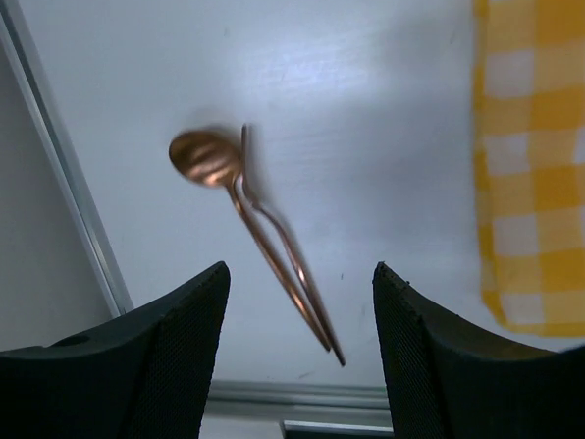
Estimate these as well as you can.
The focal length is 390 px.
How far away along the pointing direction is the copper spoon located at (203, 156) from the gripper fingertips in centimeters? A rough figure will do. ~12cm
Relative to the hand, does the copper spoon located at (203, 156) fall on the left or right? left
